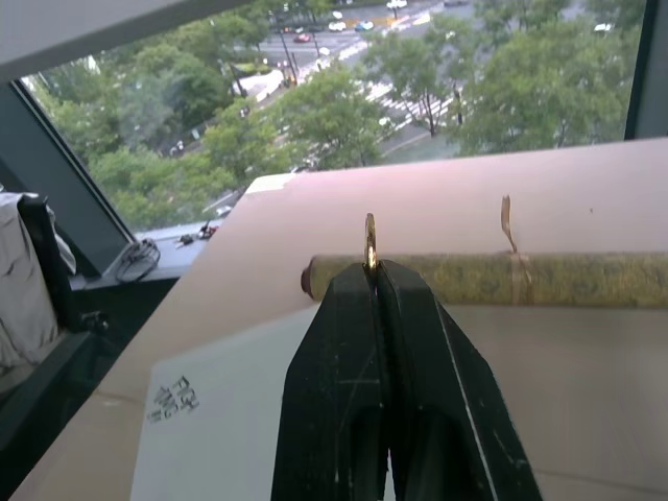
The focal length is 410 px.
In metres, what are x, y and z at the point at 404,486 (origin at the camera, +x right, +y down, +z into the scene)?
(0.012, 0.036, 0.062)

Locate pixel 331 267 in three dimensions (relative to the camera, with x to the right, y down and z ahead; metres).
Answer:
(0.006, 0.016, 0.383)

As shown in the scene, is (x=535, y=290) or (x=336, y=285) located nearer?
(x=336, y=285)

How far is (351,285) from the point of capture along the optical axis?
3.20 inches

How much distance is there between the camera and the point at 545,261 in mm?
322

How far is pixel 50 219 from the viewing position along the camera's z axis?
83.5cm

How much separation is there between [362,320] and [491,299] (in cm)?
30.0

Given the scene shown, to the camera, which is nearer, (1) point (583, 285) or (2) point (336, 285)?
(2) point (336, 285)

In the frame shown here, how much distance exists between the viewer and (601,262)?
0.306 m

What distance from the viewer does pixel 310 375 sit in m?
0.063

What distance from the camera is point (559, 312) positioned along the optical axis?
32.4cm

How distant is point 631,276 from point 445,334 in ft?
0.999

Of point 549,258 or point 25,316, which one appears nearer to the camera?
point 549,258

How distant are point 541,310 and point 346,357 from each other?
319mm

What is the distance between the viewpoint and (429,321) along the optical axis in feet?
0.229

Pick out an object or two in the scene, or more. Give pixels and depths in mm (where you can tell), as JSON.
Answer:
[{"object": "gold coin", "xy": [370, 240], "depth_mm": 117}, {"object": "white box", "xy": [240, 416]}]

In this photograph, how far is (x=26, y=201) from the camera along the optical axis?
819 millimetres
